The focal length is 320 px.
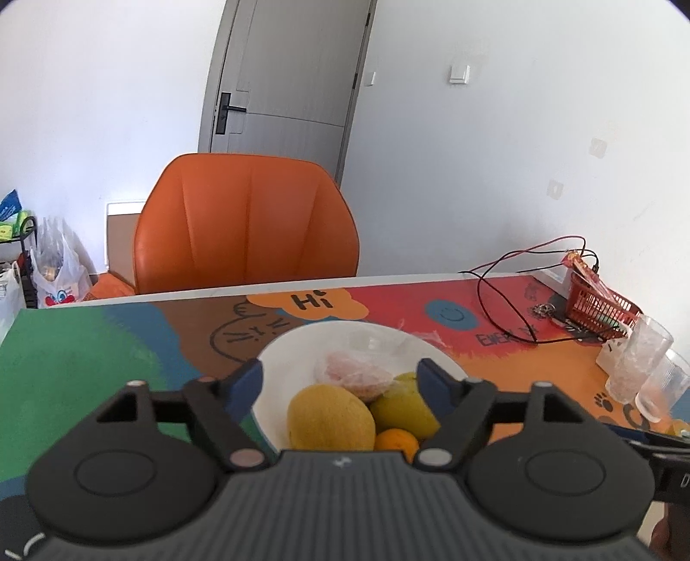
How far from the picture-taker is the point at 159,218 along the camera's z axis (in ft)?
1.75

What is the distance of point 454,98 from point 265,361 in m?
1.28

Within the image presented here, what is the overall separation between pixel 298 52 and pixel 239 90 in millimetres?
409

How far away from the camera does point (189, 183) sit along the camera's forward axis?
57.6 cm

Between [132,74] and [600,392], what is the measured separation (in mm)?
2047

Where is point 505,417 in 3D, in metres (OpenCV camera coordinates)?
(0.052, 0.042, 0.086)

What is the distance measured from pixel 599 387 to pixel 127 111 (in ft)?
6.58

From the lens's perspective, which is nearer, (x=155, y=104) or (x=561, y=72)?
(x=561, y=72)

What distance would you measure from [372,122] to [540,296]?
53.74 inches

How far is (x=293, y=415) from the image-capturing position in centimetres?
20.0

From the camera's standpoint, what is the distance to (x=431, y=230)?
129.3 cm

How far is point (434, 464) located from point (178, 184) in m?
0.66

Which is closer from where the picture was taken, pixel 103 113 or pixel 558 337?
pixel 558 337

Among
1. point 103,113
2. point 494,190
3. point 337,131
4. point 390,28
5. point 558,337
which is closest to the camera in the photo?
point 558,337

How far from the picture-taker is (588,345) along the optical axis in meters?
0.47

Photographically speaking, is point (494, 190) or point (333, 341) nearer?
point (333, 341)

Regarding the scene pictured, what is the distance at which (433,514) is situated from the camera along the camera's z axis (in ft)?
0.14

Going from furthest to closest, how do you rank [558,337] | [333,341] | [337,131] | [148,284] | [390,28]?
1. [337,131]
2. [390,28]
3. [148,284]
4. [558,337]
5. [333,341]

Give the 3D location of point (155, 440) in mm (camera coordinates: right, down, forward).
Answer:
(-42, 35, 58)

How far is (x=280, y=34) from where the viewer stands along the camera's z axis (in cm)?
133.3

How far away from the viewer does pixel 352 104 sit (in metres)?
1.74

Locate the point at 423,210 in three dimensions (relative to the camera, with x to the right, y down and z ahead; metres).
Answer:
(0.358, -0.333, 1.327)

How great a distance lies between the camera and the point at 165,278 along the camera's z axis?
559 millimetres
